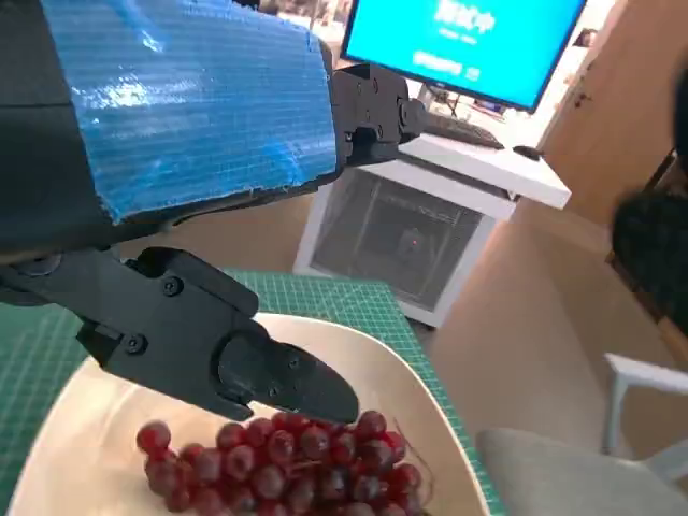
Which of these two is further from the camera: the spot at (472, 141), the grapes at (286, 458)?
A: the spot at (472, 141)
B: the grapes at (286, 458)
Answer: A
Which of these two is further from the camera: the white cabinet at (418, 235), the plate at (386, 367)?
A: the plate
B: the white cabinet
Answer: B
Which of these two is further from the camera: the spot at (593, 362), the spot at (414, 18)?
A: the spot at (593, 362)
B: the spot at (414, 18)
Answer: A
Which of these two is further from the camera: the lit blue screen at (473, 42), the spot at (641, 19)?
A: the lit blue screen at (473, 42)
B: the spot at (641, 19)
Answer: B
